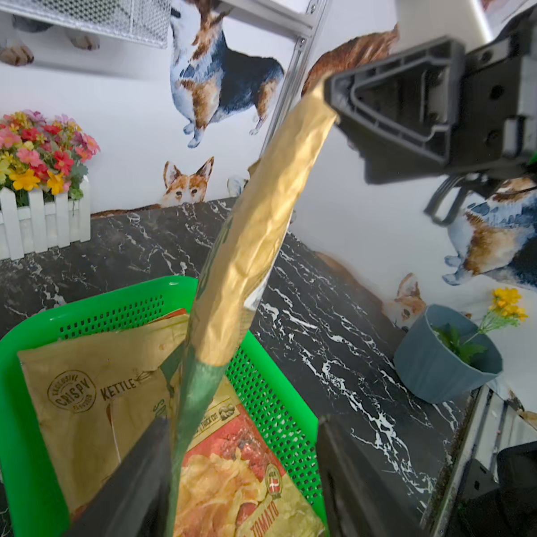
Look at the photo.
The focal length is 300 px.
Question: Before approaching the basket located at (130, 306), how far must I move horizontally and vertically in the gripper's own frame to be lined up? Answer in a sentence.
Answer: The gripper should go 15.4 cm to the left and 13.9 cm down.

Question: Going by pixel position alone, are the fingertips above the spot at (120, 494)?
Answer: Yes.

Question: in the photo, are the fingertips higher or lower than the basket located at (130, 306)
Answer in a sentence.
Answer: The fingertips are lower in the photo.

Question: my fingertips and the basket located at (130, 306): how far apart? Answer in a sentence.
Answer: I'd put it at 33.7 cm.

